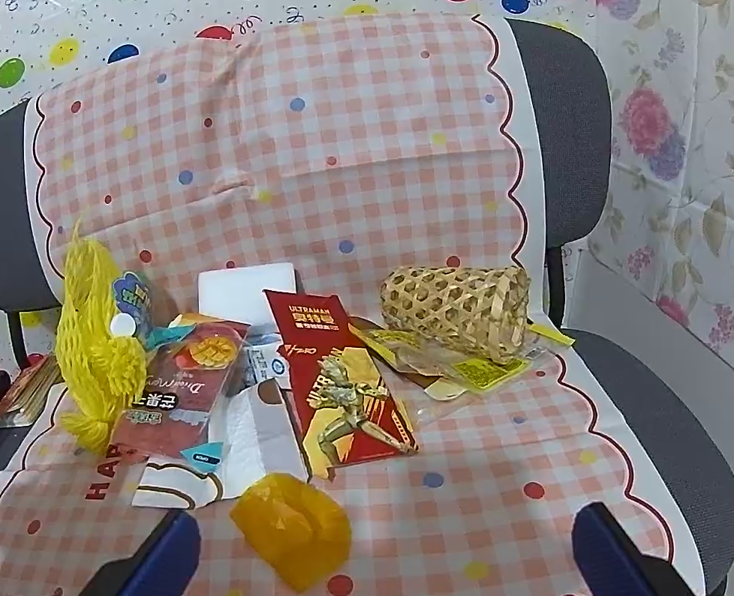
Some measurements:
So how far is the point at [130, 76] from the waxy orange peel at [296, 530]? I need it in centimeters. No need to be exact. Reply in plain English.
The actual distance between the point at [130, 76] and the waxy orange peel at [296, 530] is close to 48 centimeters.

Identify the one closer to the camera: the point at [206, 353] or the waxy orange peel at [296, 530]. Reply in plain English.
From the camera's viewpoint, the closer of the point at [206, 353] and the waxy orange peel at [296, 530] is the waxy orange peel at [296, 530].

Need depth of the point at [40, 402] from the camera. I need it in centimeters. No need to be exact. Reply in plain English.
The photo places the point at [40, 402] at a depth of 42 centimeters.

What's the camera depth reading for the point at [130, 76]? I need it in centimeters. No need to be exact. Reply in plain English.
The point at [130, 76] has a depth from the camera of 42 centimeters.

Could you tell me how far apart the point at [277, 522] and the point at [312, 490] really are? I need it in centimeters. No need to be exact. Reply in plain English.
As the crow flies, the point at [277, 522] to the point at [312, 490] is 4 centimeters.

